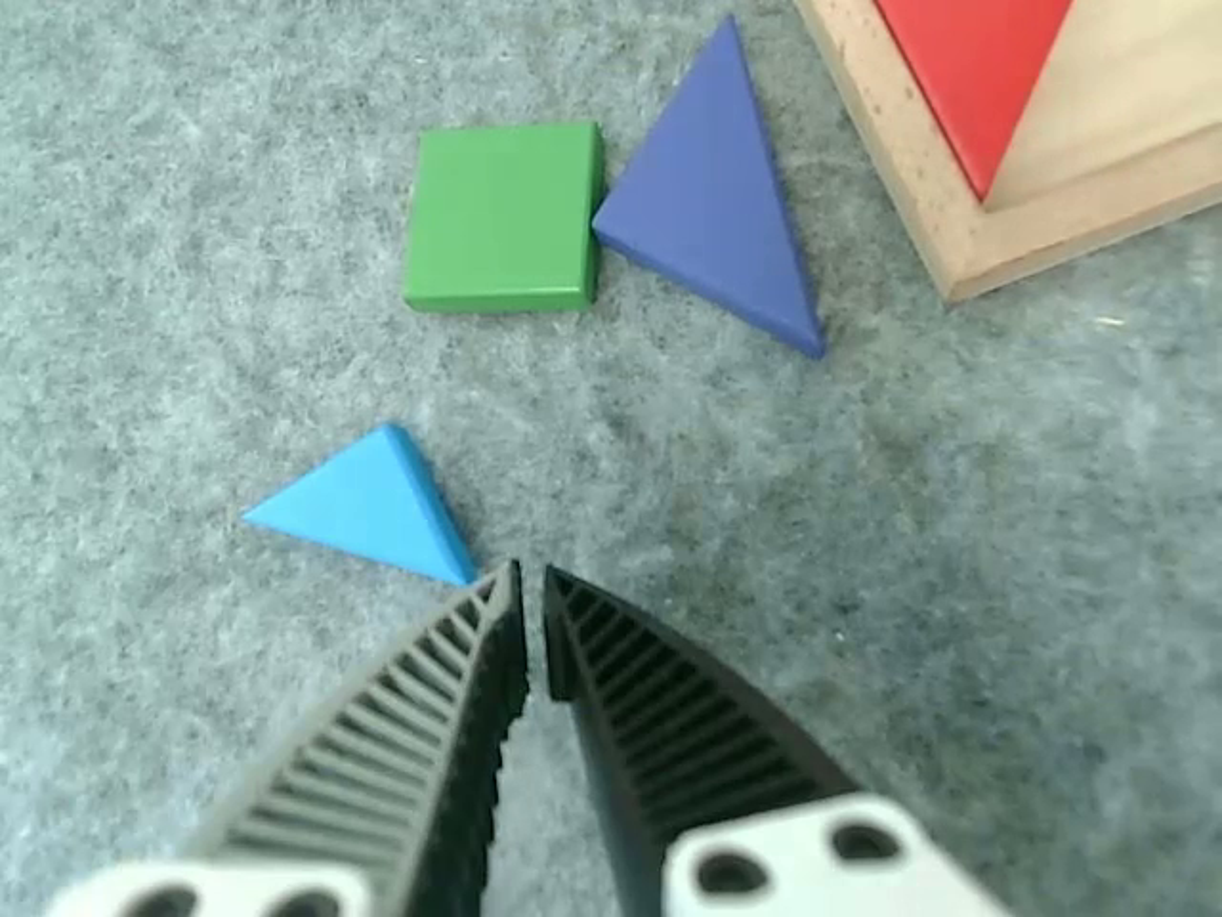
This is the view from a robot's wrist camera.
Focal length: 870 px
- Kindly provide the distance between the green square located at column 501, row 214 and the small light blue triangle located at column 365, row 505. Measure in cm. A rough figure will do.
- Around 6 centimeters.
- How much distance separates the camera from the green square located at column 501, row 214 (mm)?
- 161 millimeters, roughly.
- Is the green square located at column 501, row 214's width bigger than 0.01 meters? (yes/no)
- yes
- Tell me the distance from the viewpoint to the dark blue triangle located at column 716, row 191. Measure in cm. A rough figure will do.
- 15 centimeters from the camera.
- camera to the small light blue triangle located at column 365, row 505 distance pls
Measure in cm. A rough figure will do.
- Estimated at 15 centimeters.
